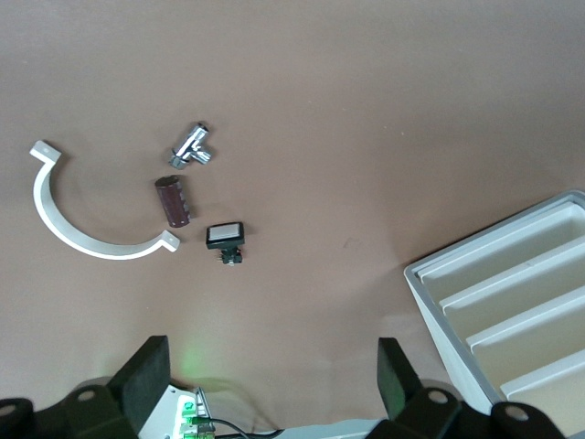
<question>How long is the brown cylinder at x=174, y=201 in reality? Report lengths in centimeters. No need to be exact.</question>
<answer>7 cm</answer>
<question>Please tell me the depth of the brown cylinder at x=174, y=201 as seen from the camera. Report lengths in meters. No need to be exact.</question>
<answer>0.44 m</answer>
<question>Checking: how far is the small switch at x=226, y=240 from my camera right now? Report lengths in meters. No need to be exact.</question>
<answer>0.47 m</answer>
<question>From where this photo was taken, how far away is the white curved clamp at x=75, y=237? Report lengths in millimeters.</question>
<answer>458 mm</answer>
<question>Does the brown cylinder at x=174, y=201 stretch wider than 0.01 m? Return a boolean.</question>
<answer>true</answer>
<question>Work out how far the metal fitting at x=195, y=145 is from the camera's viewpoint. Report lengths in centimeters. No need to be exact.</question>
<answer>41 cm</answer>
